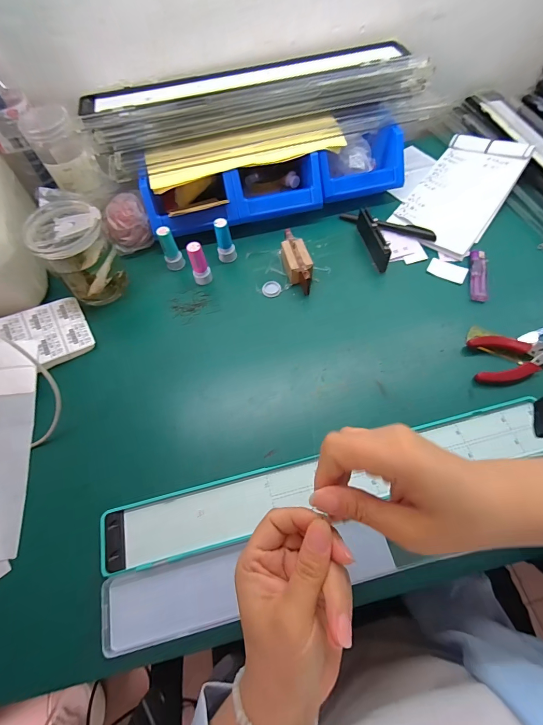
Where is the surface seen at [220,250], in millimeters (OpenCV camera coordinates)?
(-70, -154, 466)

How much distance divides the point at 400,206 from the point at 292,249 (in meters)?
0.192

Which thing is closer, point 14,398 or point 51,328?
point 14,398

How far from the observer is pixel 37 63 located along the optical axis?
1.371ft

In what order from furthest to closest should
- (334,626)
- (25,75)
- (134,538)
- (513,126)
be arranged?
(513,126)
(25,75)
(134,538)
(334,626)

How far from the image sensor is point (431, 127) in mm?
593

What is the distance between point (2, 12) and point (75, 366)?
0.404m

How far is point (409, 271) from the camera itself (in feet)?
1.484

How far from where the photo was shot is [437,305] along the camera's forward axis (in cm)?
42.3

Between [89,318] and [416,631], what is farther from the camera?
[89,318]

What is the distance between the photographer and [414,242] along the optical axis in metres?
0.464

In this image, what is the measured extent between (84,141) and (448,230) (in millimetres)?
493

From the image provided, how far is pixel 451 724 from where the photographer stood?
0.209 metres

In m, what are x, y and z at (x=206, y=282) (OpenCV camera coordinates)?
(-0.088, -0.109, 0.460)

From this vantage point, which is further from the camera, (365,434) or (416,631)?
(416,631)

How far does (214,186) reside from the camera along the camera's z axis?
0.518 meters

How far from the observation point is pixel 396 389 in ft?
1.230

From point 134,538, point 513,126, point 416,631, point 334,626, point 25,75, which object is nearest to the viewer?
point 334,626

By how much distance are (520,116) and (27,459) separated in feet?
2.725

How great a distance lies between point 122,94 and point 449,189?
0.478m

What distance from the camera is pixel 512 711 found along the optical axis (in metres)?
0.198

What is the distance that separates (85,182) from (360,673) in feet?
2.073

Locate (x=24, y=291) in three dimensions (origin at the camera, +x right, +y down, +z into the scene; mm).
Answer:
(-311, -90, 426)
